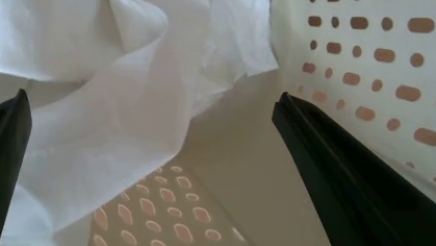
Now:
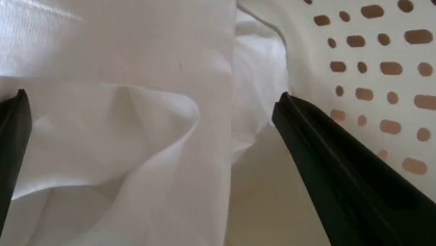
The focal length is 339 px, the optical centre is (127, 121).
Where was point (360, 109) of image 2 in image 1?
[329, 63]
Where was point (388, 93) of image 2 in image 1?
[356, 48]
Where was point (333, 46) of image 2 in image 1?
[312, 0]
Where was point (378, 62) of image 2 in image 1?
[349, 17]
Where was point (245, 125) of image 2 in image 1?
[223, 72]
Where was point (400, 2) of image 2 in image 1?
out of view
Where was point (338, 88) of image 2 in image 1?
[313, 42]
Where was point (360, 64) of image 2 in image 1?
[334, 19]
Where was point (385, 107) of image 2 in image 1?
[352, 62]
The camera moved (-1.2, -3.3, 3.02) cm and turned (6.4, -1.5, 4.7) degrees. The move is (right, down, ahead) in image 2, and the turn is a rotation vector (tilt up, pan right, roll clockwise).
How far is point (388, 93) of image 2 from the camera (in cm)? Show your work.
Match in image 1: (356, 48)
Lens distortion: too large to triangulate
Depth by eye ≈ 35.0 cm
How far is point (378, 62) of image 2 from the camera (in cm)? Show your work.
Match in image 1: (349, 17)
Lens distortion: too large to triangulate
Depth by eye ≈ 34.8 cm
